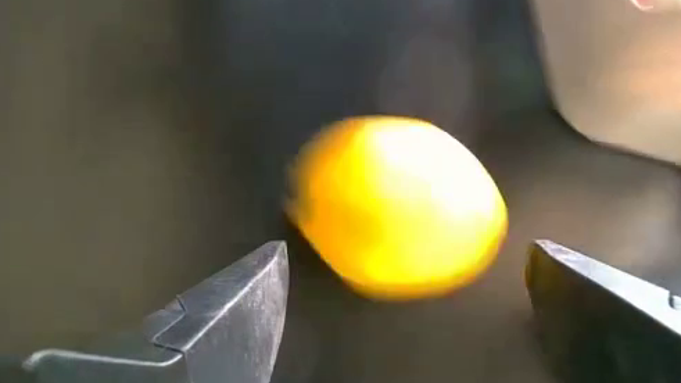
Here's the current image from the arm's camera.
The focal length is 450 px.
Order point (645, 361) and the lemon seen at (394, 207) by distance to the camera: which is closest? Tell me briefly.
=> Point (645, 361), I think.
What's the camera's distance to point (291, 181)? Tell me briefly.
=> Roughly 0.163m from the viewpoint.
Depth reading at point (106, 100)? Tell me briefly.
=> 0.147m.
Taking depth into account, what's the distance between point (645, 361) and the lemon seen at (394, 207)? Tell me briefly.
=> It's about 0.061m.
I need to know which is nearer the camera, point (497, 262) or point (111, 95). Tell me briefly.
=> Point (111, 95) is nearer.
